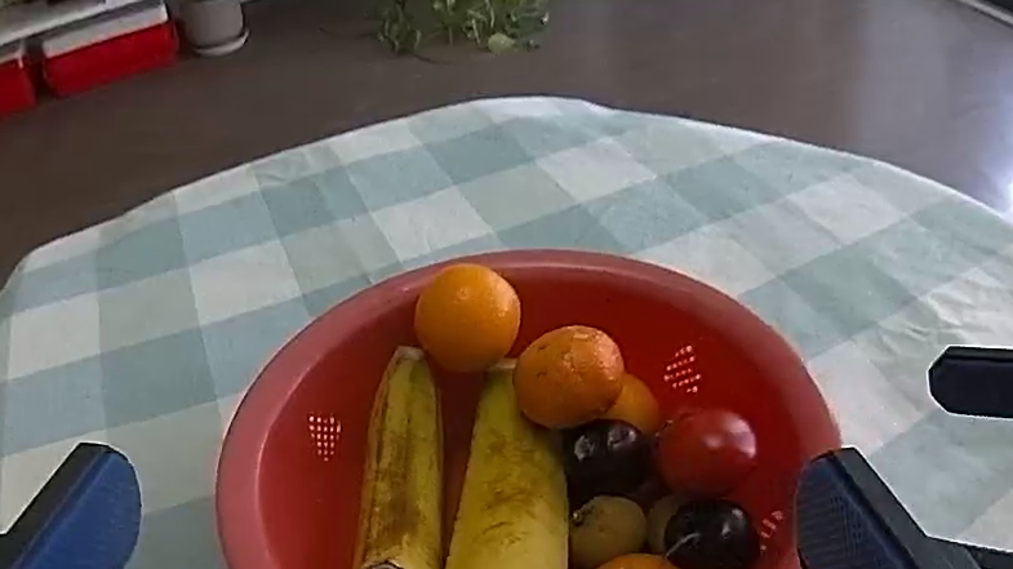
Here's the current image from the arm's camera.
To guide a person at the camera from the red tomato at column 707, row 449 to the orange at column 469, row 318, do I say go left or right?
Left.

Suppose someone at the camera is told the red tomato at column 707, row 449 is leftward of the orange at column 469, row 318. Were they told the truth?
No.

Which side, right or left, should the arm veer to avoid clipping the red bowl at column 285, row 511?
Right.

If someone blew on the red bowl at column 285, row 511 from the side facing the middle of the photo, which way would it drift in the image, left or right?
Left.

